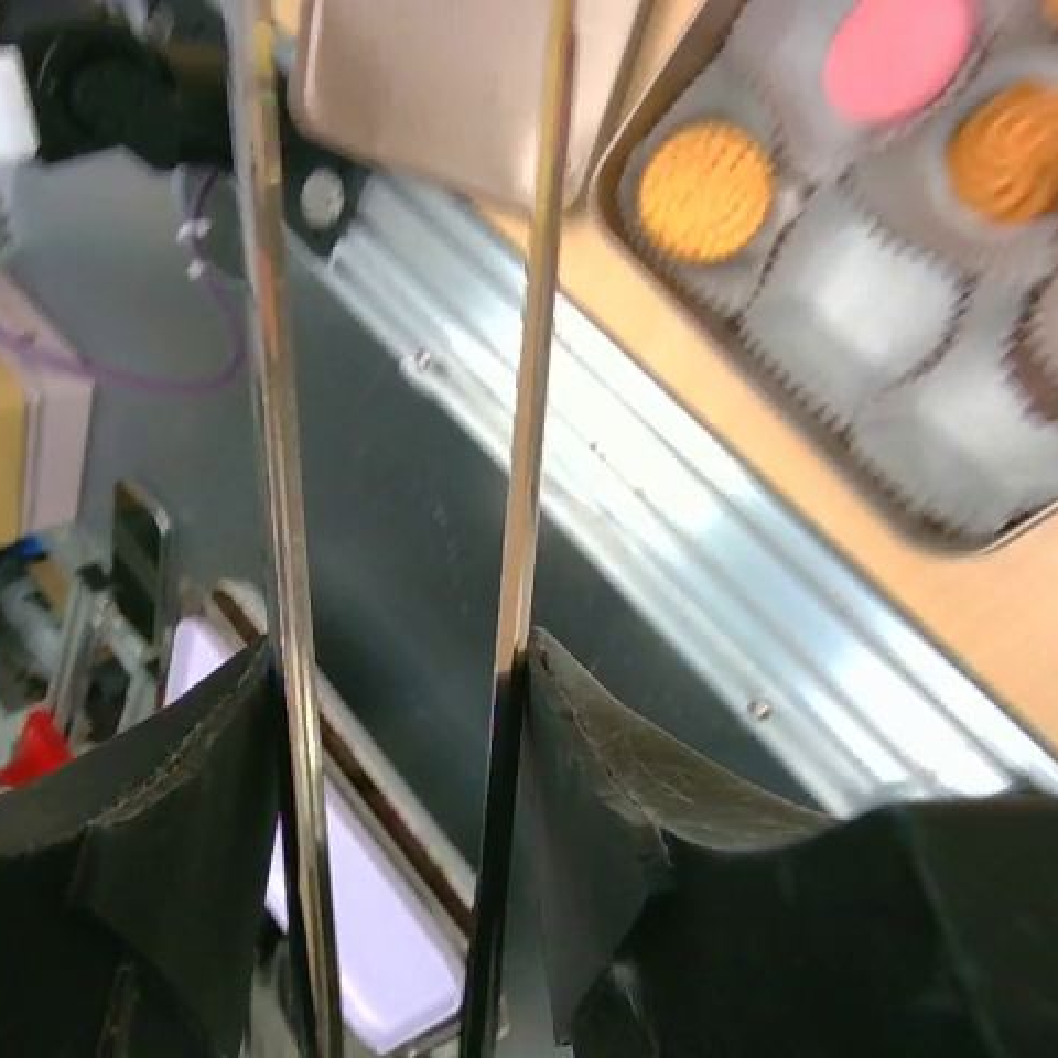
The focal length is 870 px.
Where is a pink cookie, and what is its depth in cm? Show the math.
Position in the image: (895, 54)
Opposite edges: (823, 62), (962, 62)
Size in pixels = 962 - 823 = 139 px
Physical size ≈ 4.1 cm
Depth = focal length * physical size / size in pixels = 870 * 4.1 / 139 = 25.7 cm
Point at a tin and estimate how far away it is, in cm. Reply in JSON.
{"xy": [763, 375], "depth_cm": 30.7}
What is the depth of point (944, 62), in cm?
25.8
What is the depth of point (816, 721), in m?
0.374
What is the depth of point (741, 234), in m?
0.310
